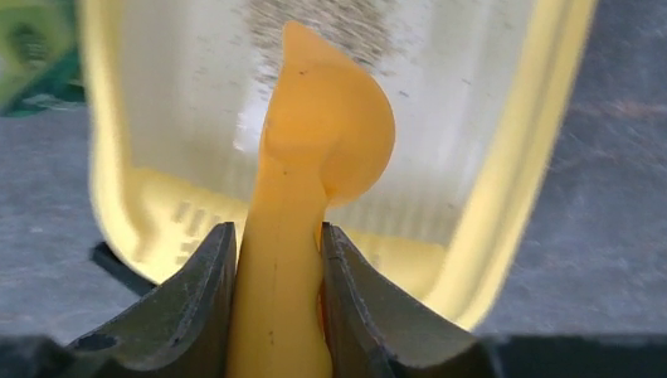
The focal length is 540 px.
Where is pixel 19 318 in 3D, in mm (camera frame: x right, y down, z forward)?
(-310, 128, 511)

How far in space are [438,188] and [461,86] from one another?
0.075 meters

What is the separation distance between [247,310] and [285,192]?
0.042 m

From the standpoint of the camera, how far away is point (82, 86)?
0.339 metres

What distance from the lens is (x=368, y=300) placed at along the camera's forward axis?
93mm

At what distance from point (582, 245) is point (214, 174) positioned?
28.0 cm

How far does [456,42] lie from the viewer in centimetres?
38.4

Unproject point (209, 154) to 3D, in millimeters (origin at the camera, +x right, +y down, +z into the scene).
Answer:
(-102, -28, 436)

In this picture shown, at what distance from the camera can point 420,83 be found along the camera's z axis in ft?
1.293

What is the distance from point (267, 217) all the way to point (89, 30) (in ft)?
0.706

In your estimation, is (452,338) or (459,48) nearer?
(452,338)

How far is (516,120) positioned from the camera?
304mm

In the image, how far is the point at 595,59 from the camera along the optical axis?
1.223ft

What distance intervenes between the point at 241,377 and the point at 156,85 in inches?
13.53

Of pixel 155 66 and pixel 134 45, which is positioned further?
pixel 155 66

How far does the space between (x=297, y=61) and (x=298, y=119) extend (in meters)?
0.030

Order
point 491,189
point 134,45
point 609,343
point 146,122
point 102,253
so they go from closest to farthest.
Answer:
point 609,343, point 491,189, point 134,45, point 146,122, point 102,253

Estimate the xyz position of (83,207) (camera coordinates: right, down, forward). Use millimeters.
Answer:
(-226, 17, 472)

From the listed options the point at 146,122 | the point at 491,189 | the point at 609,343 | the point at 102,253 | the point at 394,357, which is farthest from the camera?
the point at 102,253

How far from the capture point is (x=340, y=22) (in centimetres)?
39.3

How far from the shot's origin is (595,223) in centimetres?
39.5

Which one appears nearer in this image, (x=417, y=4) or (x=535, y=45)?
(x=535, y=45)

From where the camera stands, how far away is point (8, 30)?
0.236m
